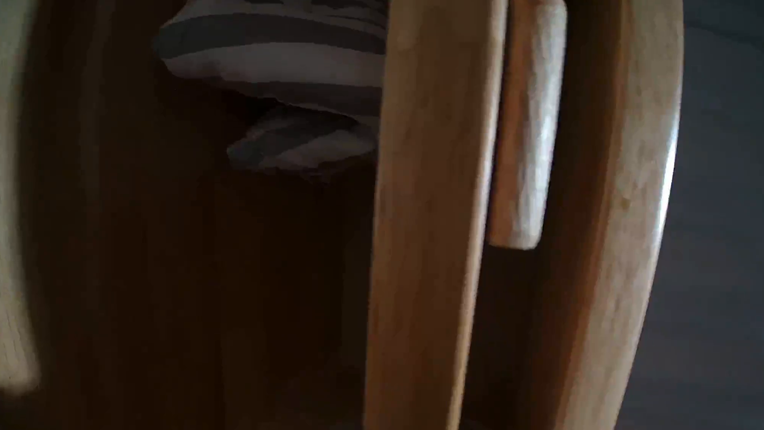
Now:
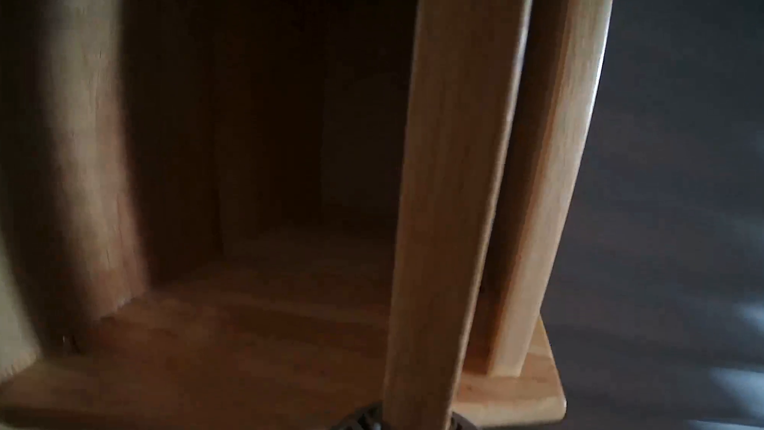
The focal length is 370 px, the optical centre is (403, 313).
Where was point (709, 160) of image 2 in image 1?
[755, 276]
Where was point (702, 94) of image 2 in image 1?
[745, 208]
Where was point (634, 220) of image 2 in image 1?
[679, 342]
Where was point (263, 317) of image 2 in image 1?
out of view
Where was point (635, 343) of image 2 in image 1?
out of view
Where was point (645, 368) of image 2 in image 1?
out of view
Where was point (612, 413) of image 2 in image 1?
out of view
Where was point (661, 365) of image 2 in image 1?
out of view
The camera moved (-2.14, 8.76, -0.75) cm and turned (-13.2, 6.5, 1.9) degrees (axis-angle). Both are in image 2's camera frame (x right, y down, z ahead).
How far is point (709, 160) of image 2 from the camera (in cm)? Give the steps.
Same point in image 1: (755, 276)
Lens distortion: too large to triangulate
Estimated depth ≈ 79.1 cm
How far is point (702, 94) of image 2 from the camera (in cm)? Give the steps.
Same point in image 1: (745, 208)
Lens distortion: too large to triangulate
Estimated depth ≈ 72.7 cm
